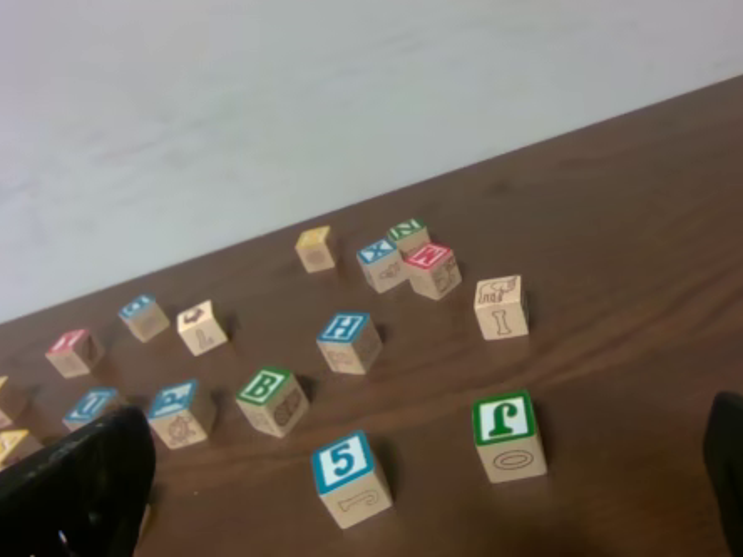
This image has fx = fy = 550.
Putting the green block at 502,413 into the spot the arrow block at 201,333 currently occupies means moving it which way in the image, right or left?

left

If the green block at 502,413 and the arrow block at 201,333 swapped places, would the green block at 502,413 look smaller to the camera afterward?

yes

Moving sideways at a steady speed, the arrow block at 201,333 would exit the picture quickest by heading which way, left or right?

left

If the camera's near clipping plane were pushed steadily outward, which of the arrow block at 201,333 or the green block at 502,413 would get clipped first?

the green block

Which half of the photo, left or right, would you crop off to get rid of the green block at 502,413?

right

